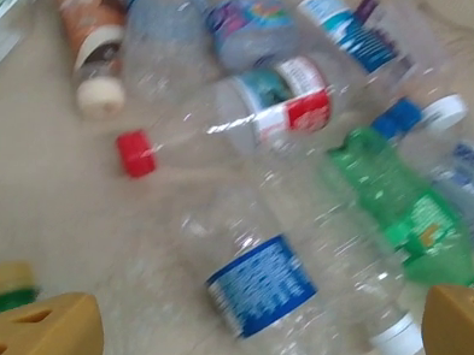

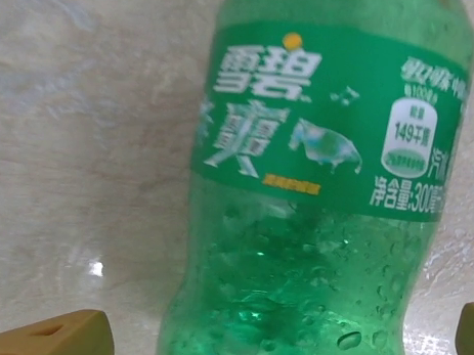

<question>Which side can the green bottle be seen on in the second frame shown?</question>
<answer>Right</answer>
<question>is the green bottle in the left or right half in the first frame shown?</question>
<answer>Left</answer>
